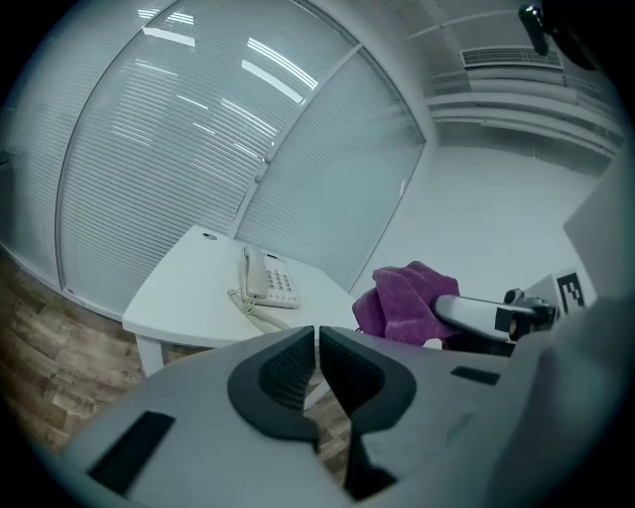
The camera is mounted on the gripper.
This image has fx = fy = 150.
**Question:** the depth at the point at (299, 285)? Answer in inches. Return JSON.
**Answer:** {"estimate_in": 23.6}

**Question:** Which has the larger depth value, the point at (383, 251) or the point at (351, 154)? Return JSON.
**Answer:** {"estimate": "point at (383, 251)"}

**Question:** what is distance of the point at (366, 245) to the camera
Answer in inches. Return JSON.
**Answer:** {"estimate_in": 48.7}

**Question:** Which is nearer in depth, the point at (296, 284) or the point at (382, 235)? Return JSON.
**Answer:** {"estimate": "point at (296, 284)"}

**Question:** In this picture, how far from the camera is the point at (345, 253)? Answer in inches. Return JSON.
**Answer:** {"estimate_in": 45.4}

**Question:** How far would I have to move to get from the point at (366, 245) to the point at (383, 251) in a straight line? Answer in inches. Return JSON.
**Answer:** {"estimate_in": 6.5}

